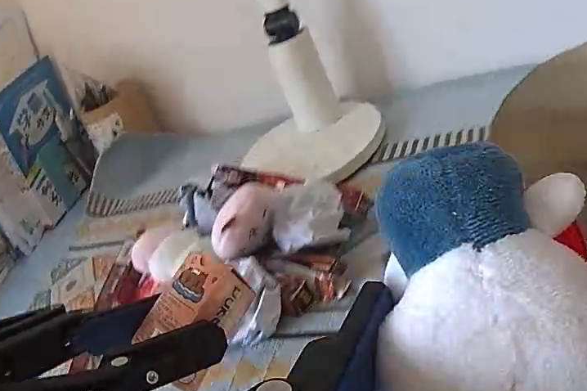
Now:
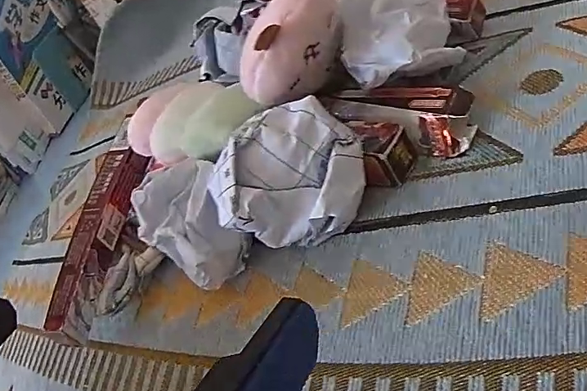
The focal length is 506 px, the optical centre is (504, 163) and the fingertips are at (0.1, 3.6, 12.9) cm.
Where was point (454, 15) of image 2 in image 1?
[346, 206]
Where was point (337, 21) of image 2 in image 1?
[269, 212]
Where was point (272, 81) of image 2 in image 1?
[230, 247]
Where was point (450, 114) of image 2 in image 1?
[333, 274]
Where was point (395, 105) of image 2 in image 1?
[303, 264]
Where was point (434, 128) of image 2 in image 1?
[323, 283]
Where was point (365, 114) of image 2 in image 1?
[285, 269]
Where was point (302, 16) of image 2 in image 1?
[248, 212]
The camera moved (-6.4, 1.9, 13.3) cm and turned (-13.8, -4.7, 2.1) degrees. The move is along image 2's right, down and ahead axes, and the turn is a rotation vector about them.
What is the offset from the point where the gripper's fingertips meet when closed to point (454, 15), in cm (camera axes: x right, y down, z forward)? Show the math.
Match in image 1: (346, 206)
Lens distortion: too large to triangulate
Depth by eye ≈ 24.6 cm
Right of the camera ≈ -2.5 cm
Down from the camera ≈ -7.4 cm
Offset = (right, down, depth) - fingertips = (-2.5, -7.4, 24.6) - (0.1, 3.6, 12.9) = (-2.6, -11.0, 11.7) cm
Would closing now pinch that exact spot? no
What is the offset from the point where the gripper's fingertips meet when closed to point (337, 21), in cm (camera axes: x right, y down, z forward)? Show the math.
Match in image 1: (269, 212)
Lens distortion: too large to triangulate
Depth by eye ≈ 19.2 cm
Right of the camera ≈ -6.8 cm
Down from the camera ≈ -5.8 cm
Offset = (right, down, depth) - fingertips = (-6.8, -5.8, 19.2) - (0.1, 3.6, 12.9) = (-6.9, -9.4, 6.3) cm
Would closing now pinch that exact spot? no
